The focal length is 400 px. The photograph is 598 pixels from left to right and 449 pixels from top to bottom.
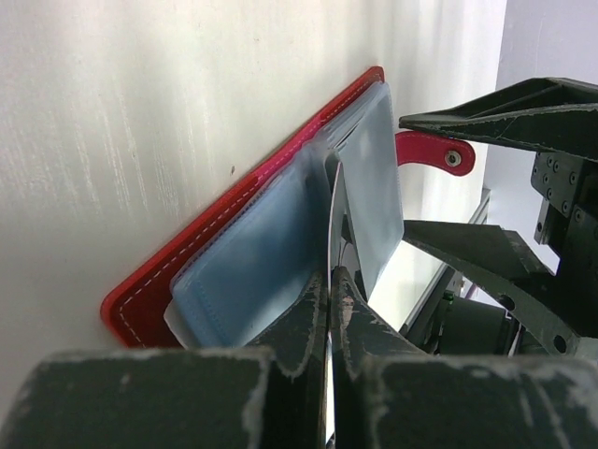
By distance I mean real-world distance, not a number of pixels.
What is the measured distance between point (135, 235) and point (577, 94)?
19.0 centimetres

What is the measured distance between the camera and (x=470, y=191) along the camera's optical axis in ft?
1.536

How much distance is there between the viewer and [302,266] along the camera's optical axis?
0.148 m

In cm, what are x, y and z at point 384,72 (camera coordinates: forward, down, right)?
(19.6, -7.5, 4.2)

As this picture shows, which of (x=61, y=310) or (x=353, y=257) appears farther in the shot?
(x=353, y=257)

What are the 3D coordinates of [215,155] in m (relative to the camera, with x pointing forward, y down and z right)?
(0.115, -0.019, -0.023)

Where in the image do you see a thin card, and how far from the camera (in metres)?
(335, 210), 0.146 metres

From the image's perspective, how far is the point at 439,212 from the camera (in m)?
0.354

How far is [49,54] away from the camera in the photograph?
77 mm

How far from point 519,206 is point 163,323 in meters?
0.624

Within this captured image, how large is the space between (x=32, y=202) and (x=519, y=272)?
201 millimetres

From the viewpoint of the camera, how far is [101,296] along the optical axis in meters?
0.095

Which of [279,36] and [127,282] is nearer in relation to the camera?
[127,282]

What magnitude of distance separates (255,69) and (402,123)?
0.113 metres

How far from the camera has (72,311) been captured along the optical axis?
0.295ft

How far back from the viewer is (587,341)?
15.5 cm

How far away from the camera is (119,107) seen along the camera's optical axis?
0.090m

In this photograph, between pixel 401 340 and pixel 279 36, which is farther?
pixel 279 36
